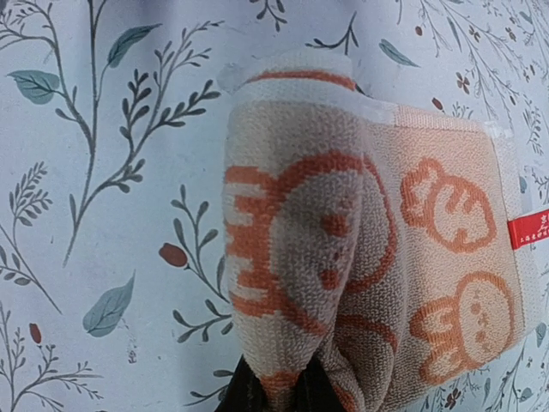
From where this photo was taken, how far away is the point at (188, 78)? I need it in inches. 4.1 in
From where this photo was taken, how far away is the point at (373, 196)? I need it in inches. 4.2 in
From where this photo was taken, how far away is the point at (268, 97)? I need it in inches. 2.7 in
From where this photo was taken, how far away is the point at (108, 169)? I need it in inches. 3.7 in
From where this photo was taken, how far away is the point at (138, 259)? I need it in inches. 3.8 in
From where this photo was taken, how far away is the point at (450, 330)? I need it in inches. 4.7 in
